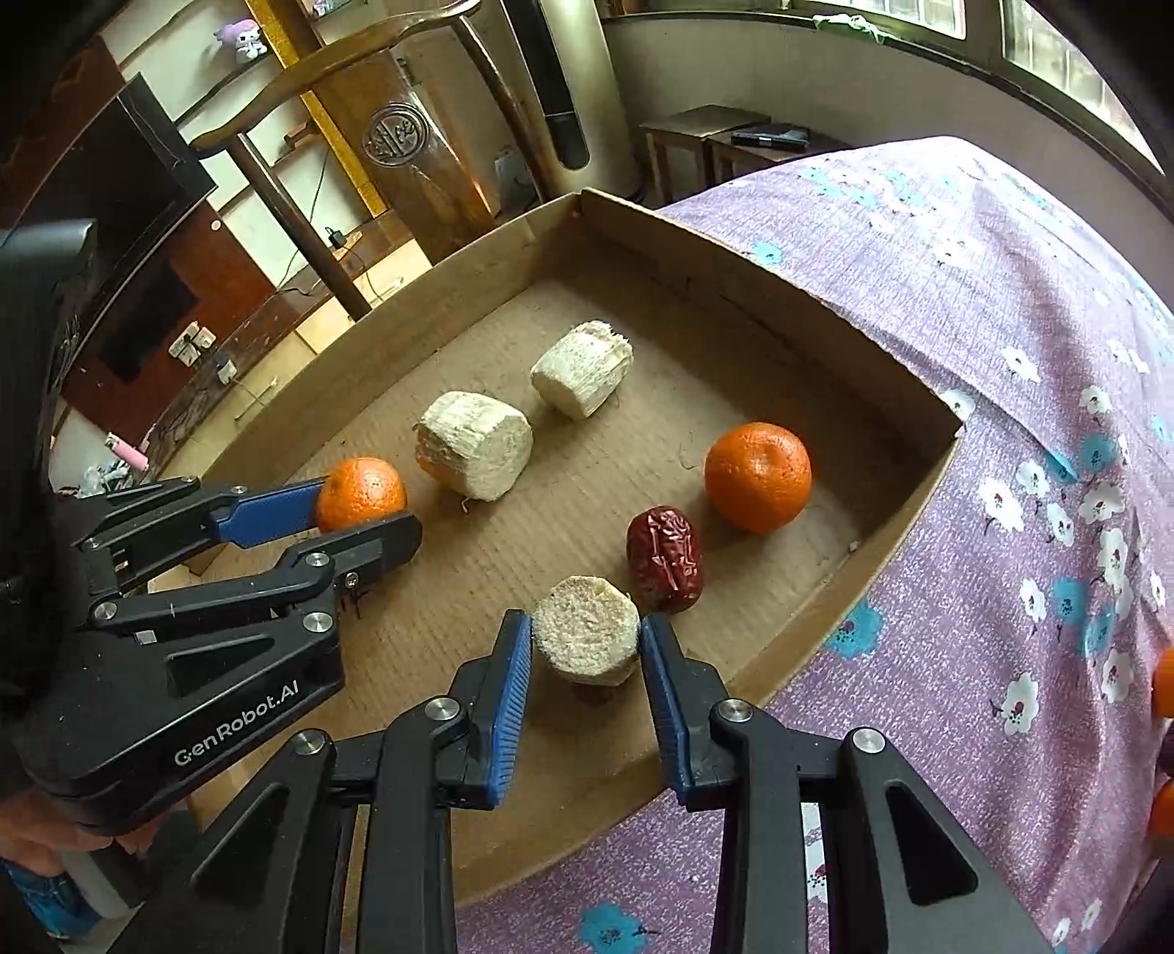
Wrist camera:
The true width of the dark red date at (662, 541) is 21 millimeters.
At full length, the dark red date at (662, 541) measures close to 30 millimeters.
From the viewpoint of this photo, the orange at (756, 468) is 119 millimeters away.
The direct distance between the orange at (756, 468) and the dark red date at (662, 541) works out to 34 millimeters.
